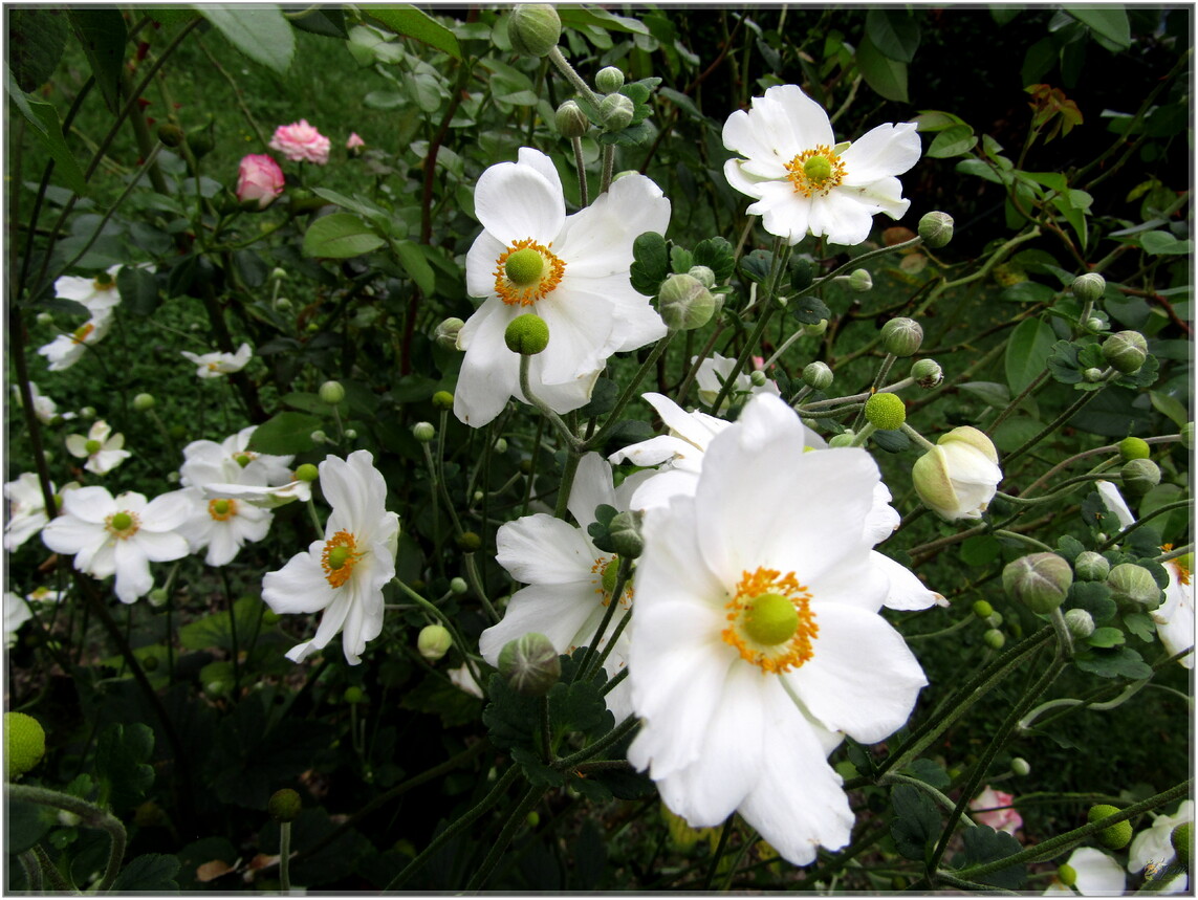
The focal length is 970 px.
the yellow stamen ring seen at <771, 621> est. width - 2.0 cm
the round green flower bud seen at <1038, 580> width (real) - 1.3 cm
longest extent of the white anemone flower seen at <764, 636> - 7.9 cm
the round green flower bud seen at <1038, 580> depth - 18.6 cm
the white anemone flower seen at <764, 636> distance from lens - 17.4 cm
